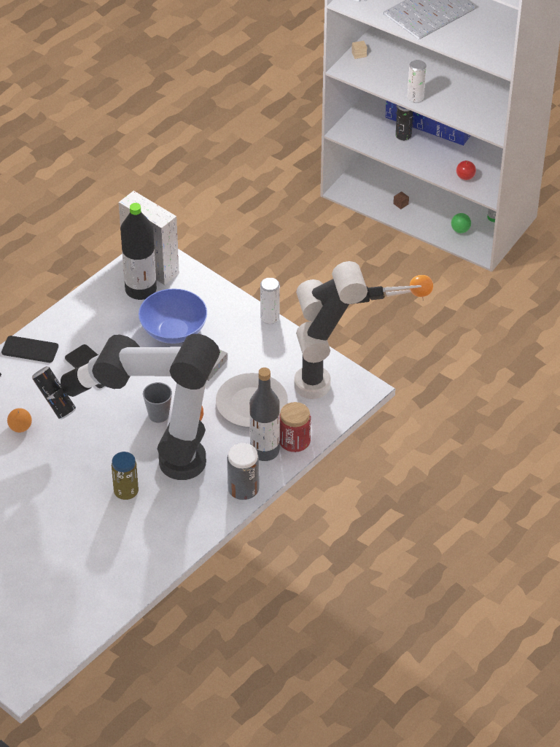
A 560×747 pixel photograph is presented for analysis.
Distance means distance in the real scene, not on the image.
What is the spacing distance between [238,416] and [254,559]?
0.672 metres

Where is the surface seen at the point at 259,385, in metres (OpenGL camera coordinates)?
(-0.050, -0.030, -5.102)

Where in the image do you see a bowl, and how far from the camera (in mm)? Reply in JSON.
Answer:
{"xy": [173, 315], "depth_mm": 5615}

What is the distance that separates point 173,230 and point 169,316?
0.236 m

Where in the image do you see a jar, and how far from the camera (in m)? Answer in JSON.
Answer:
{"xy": [243, 471], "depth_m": 5.100}

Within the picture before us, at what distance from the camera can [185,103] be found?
7235 mm

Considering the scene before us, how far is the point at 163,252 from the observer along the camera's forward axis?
5611 mm

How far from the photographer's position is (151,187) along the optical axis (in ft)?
22.777

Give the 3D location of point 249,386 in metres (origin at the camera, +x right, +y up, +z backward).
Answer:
(-0.082, -0.034, -5.443)

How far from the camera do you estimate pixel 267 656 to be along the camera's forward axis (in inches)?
223.05

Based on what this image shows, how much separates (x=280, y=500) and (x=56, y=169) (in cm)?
163.4

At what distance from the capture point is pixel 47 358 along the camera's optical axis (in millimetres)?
5504

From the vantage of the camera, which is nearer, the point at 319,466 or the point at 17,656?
the point at 17,656

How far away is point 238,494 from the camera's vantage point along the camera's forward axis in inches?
203.59

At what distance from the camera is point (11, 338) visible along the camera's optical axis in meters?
5.554

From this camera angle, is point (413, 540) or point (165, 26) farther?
point (165, 26)

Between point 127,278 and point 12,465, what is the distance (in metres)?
0.667

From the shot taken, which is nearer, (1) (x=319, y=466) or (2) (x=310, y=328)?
(2) (x=310, y=328)

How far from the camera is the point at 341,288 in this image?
514.5cm
